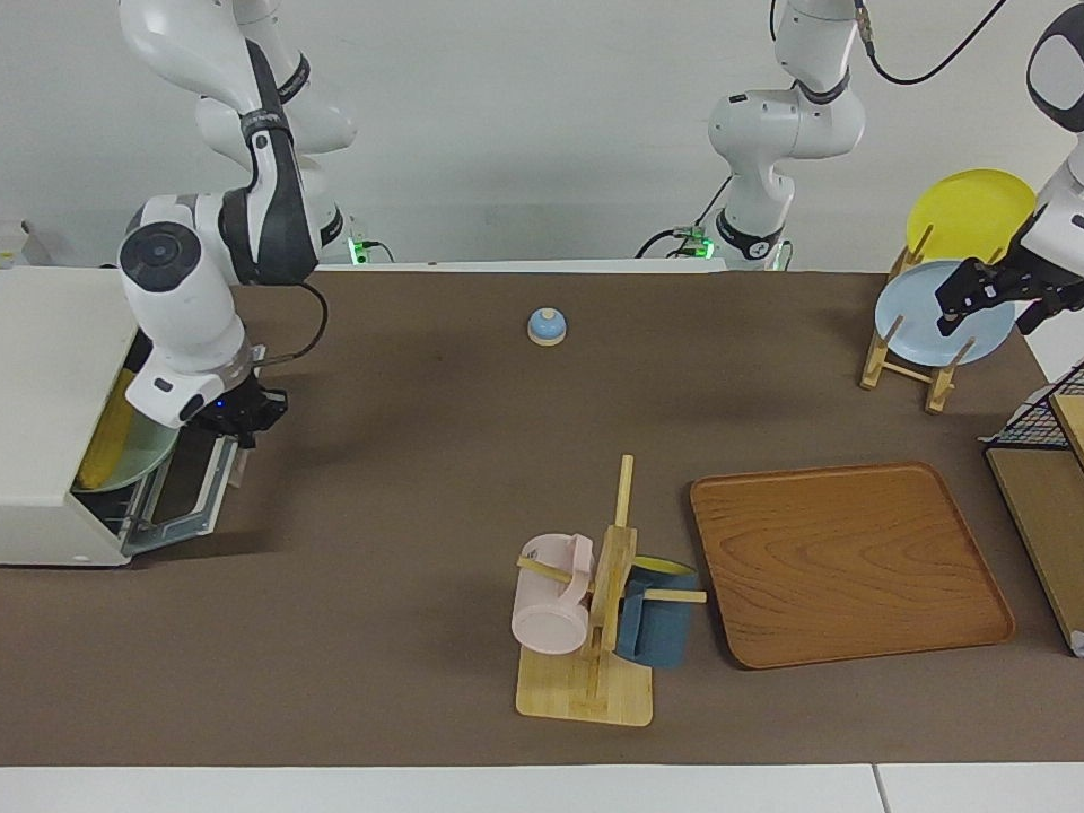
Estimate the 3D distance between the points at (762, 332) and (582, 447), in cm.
38.7
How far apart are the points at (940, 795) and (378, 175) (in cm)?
167.5
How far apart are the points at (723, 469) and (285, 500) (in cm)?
62.6
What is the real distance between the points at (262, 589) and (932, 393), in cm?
103.0
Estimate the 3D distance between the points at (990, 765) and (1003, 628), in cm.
17.2
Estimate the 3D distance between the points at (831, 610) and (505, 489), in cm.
45.5
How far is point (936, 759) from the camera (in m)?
0.795
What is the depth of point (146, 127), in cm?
165.9
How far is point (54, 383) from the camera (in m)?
0.829
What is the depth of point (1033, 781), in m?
0.785
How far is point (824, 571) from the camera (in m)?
0.918
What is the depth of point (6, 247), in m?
1.844
